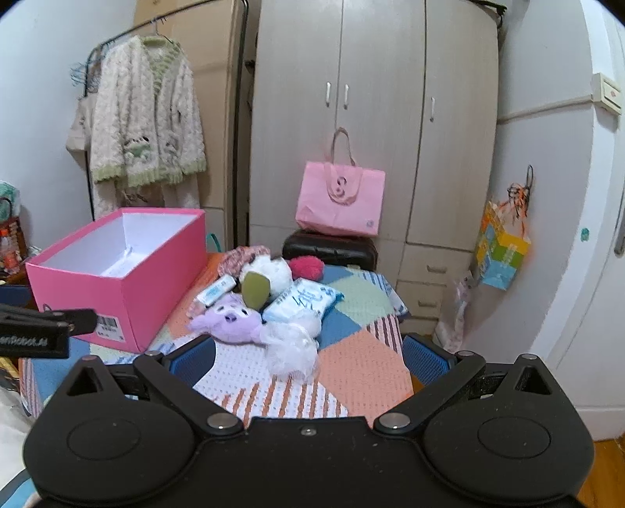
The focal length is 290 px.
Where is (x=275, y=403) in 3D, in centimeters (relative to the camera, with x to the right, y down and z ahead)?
(-3.2, 13.2, 27.1)

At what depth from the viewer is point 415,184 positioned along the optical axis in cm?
109.1

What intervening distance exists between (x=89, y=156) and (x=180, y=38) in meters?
0.784

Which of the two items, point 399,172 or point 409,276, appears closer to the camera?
point 399,172

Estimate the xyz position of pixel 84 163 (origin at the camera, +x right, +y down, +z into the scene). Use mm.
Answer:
(-1216, -589, 1155)

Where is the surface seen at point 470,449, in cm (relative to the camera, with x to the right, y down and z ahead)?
(3.0, 3.3, 4.0)

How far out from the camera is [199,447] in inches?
1.82

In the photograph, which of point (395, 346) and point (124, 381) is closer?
point (124, 381)

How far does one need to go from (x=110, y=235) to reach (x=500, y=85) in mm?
1509

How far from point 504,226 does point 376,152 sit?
565 millimetres

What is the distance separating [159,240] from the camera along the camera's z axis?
532 mm

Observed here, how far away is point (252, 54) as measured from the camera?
3.791 feet

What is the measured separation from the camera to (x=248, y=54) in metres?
1.141

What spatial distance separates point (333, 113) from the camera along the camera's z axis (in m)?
1.017

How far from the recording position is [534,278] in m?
0.662

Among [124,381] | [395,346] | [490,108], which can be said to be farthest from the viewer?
[490,108]

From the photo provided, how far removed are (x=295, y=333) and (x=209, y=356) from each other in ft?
0.611

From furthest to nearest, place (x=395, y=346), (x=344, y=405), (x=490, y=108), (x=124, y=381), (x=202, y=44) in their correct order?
(x=202, y=44), (x=490, y=108), (x=395, y=346), (x=344, y=405), (x=124, y=381)

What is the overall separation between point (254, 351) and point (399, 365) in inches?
7.14

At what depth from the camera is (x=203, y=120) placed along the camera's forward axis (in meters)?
1.182

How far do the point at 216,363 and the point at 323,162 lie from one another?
3.196 ft

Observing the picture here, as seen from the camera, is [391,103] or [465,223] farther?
[465,223]

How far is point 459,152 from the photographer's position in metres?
1.002
